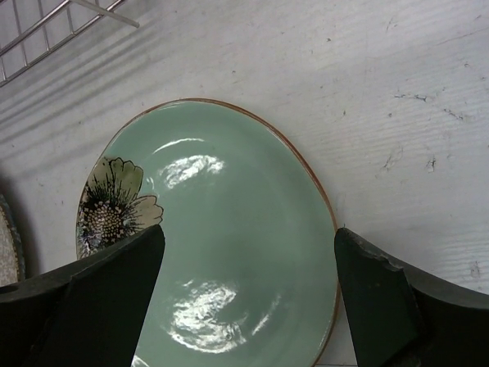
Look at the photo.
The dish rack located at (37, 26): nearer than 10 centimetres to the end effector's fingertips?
nope
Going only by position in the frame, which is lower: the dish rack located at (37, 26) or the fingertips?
the fingertips
